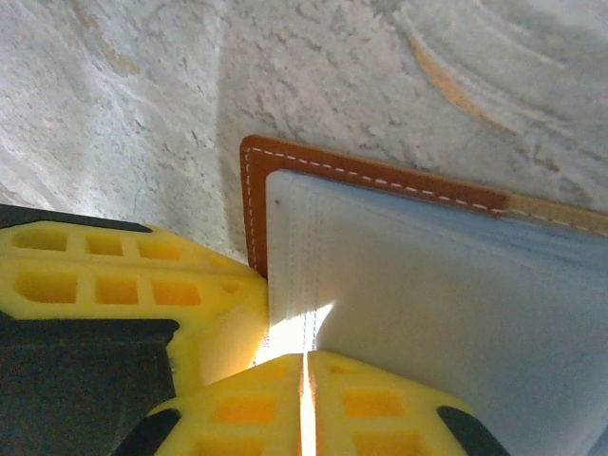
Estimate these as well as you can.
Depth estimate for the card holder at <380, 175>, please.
Around 0.072 m
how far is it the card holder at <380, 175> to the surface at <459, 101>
Around 0.019 m
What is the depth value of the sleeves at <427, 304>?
Around 0.070 m
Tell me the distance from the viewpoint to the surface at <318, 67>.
Around 0.073 m
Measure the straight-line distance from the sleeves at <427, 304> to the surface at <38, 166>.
Around 0.175 m
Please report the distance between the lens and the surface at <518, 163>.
Around 0.061 m
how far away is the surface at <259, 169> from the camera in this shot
Around 0.087 m
